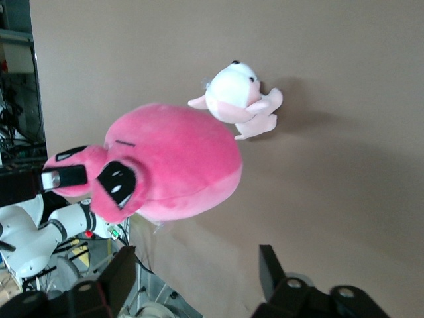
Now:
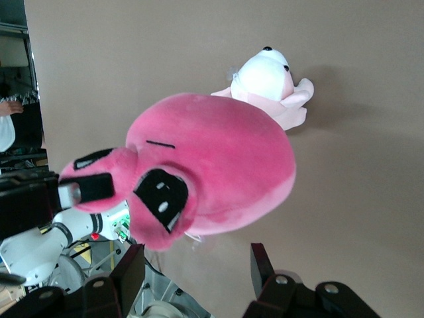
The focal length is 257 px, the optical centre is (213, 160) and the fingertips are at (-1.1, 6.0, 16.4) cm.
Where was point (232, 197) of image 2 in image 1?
[177, 186]
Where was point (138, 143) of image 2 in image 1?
[110, 142]
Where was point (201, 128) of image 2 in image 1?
[156, 131]
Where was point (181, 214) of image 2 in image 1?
[131, 196]
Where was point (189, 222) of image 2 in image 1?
[139, 204]
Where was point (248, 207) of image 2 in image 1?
[192, 195]
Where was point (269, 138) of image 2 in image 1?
[214, 142]
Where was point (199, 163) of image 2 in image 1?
[151, 159]
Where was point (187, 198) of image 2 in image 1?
[135, 183]
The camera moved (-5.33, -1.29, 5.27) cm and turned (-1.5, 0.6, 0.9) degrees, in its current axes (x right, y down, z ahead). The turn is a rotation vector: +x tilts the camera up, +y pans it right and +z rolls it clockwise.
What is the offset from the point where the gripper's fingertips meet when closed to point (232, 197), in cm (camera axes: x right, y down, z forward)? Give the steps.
In image 1: (177, 186)
Lens distortion: small
Without the rotation = (177, 186) rotated by (1.5, -0.6, -0.9) degrees = (175, 180)
Disparity in x = 175 − 232 = -57 px
Pixels from centre = 175 − 213 = -38 px
Depth = (focal length × move right − pixels from centre × move ahead) / disparity = (257 × (-5.33) − (-38) × 5.27) / (-57) = (-1369.81 − (-200.26)) / (-57) = -1169.55 / (-57) = 20.5 cm
Right of the camera = (x − centre x) × depth / focal length = (232 − 213) × 20.5 / 257 = 1.5 cm
Down from the camera = (y − centre y) × depth / focal length = (197 − 160) × 20.5 / 257 = 3.0 cm
Offset = (right, down, depth) − fingertips = (1.5, 3.0, 20.5) − (-1.1, 6.0, 16.4) = (2.6, -3.0, 4.1) cm
Would the fingertips close on that exact spot? no
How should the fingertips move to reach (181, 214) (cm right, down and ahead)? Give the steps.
In image 1: (131, 196)
Lens distortion: small
Without the rotation = (131, 196) rotated by (1.5, -0.6, -0.9) degrees = (129, 191)
Disparity in x = 129 − 181 = -52 px
Pixels from centre = 129 − 213 = -84 px
Depth = (focal length × move right − pixels from centre × move ahead) / disparity = (257 × (-5.33) − (-84) × 5.27) / (-52) = (-1369.81 − (-442.68)) / (-52) = -927.13 / (-52) = 17.8 cm
Right of the camera = (x − centre x) × depth / focal length = (181 − 213) × 17.8 / 257 = -2.2 cm
Down from the camera = (y − centre y) × depth / focal length = (214 − 160) × 17.8 / 257 = 3.7 cm
Offset = (right, down, depth) − fingertips = (-2.2, 3.7, 17.8) − (-1.1, 6.0, 16.4) = (-1.1, -2.3, 1.4) cm
Would the fingertips close on that exact spot? no
